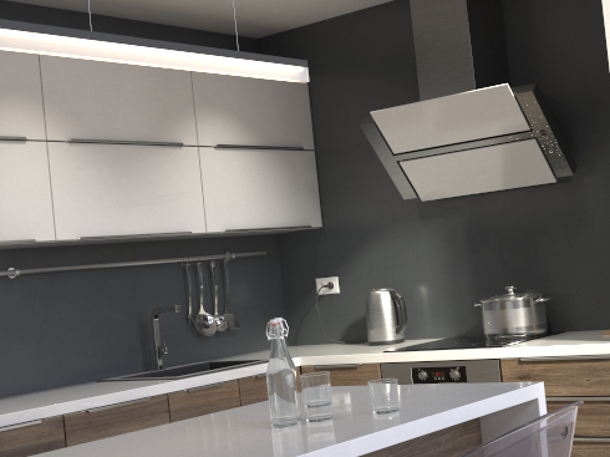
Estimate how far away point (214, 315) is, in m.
5.35
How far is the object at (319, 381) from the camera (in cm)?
279.2
